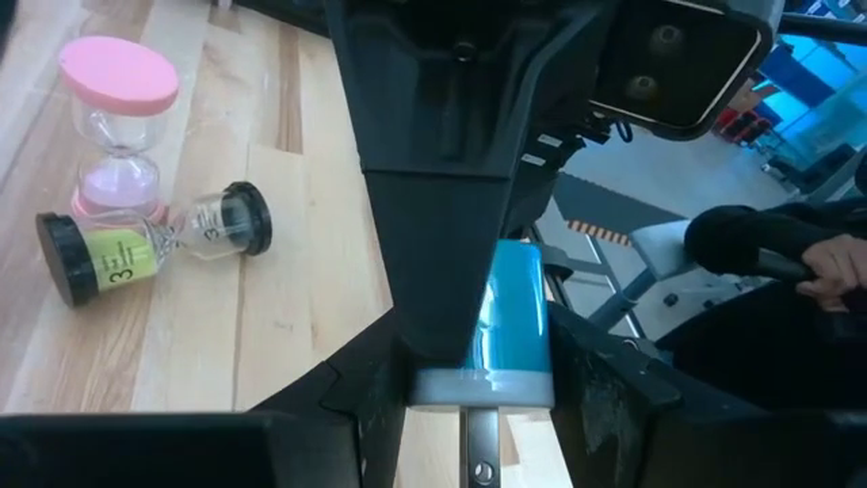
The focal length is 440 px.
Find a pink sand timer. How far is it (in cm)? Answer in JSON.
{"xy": [118, 75], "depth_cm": 19.2}
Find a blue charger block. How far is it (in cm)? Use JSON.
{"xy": [501, 380], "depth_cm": 8.4}
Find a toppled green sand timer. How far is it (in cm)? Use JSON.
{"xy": [106, 250], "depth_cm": 20.6}
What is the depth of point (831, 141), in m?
3.160
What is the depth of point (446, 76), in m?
0.083
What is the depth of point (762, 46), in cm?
11.8
